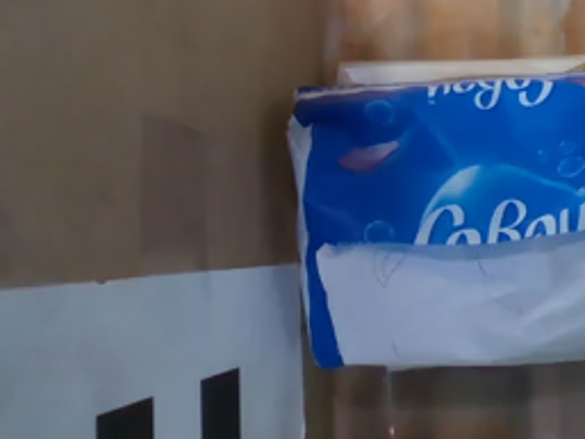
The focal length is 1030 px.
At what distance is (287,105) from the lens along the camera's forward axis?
38.4 cm

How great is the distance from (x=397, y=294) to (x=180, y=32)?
113 millimetres

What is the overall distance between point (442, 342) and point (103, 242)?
142 millimetres

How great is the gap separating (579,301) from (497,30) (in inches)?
5.25

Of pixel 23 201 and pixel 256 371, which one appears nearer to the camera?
pixel 23 201

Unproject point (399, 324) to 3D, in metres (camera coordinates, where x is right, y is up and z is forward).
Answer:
(0.036, -0.036, 0.349)

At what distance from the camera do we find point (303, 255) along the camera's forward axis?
0.352m

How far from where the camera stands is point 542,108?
344mm

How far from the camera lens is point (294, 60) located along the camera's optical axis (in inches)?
15.39

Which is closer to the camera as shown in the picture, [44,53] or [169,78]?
[44,53]

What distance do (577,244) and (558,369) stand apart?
99 millimetres

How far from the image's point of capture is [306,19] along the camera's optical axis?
40.7 cm

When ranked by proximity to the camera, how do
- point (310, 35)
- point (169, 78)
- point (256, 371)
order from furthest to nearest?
point (310, 35), point (256, 371), point (169, 78)

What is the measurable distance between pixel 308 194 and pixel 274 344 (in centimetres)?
5.6

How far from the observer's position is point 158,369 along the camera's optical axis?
0.276 m

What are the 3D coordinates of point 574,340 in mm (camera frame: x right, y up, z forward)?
(98, -42, 349)

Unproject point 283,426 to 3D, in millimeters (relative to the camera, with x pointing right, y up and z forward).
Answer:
(-3, -74, 369)

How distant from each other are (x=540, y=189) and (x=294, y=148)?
8.4 centimetres

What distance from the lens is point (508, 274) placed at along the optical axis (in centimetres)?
33.8

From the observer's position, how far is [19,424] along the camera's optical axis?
0.215m

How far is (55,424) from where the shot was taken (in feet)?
0.749

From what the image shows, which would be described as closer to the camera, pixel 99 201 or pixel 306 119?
pixel 99 201

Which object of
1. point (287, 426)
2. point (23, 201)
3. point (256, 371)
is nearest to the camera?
point (23, 201)
